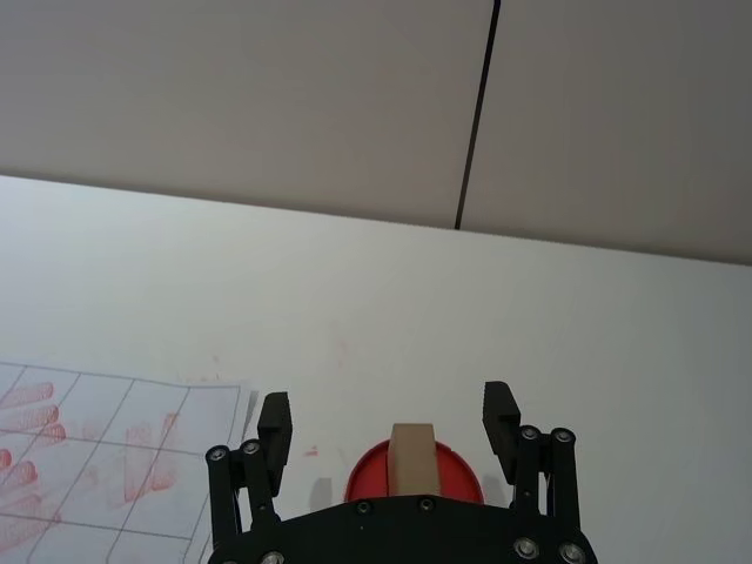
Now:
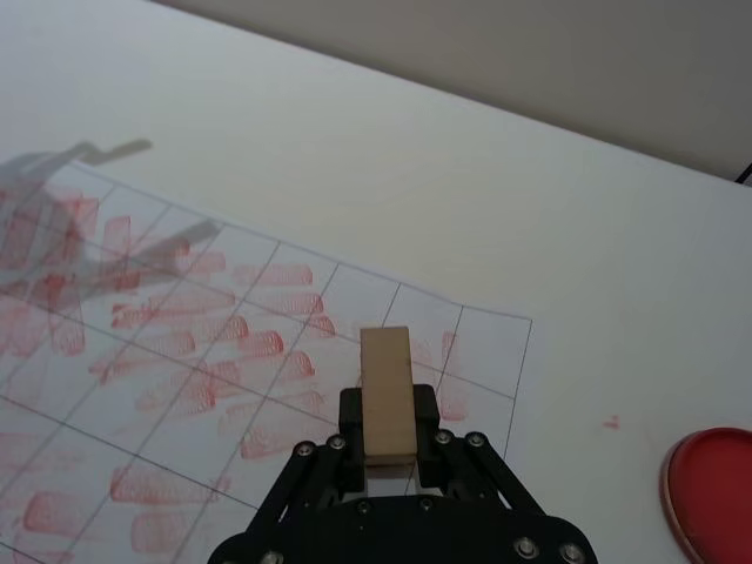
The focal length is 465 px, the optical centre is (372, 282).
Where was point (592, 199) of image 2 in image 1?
[320, 271]
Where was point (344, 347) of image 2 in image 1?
[72, 447]
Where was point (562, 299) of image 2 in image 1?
[280, 362]
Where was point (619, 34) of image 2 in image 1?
[312, 143]
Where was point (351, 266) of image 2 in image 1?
[92, 374]
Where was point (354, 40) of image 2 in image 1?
[123, 175]
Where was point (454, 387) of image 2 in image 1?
[168, 460]
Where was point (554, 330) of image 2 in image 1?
[269, 391]
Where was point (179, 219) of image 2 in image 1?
out of view
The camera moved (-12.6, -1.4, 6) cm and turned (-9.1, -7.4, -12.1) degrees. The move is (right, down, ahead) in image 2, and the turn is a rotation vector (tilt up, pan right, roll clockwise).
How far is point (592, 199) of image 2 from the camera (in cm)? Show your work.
In image 1: (320, 271)
Lens distortion: small
With the camera's turn undone = (320, 271) rotated by (9.1, 7.4, 12.1) degrees = (391, 192)
Disparity in x = 391 - 592 = -201 px
Pixels from centre = 391 - 372 = 19 px
Depth = (focal length * move right - pixels from centre * move ahead) / disparity = (465 * (-12.6) - 19 * 6) / (-201) = (-5859 - 114) / (-201) = -5973 / (-201) = 29.7 cm
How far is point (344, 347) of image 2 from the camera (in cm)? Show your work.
In image 1: (72, 447)
Lens distortion: small
With the camera's turn undone = (72, 447) rotated by (9.1, 7.4, 12.1) degrees = (141, 307)
Disparity in x = 141 - 344 = -203 px
Pixels from centre = 141 - 372 = -231 px
Depth = (focal length * move right - pixels from centre * move ahead) / disparity = (465 * (-12.6) - (-231) * 6) / (-203) = (-5859 - (-1386)) / (-203) = -4473 / (-203) = 22.0 cm
